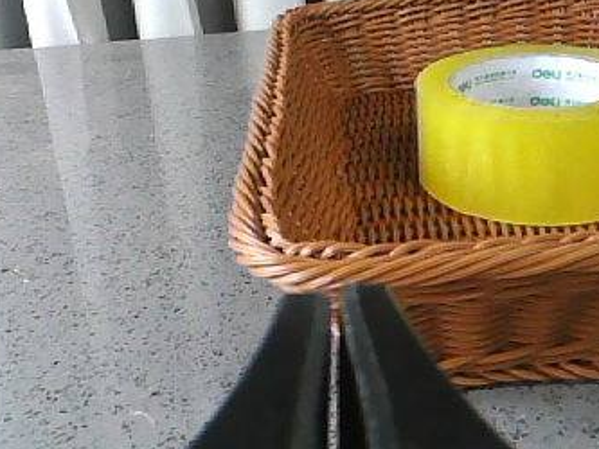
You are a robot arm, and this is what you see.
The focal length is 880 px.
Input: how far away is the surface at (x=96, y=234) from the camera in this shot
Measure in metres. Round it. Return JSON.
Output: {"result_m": 0.44}
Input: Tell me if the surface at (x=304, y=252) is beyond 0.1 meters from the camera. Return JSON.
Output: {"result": true}
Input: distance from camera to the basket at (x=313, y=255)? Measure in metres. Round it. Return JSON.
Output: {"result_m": 0.27}
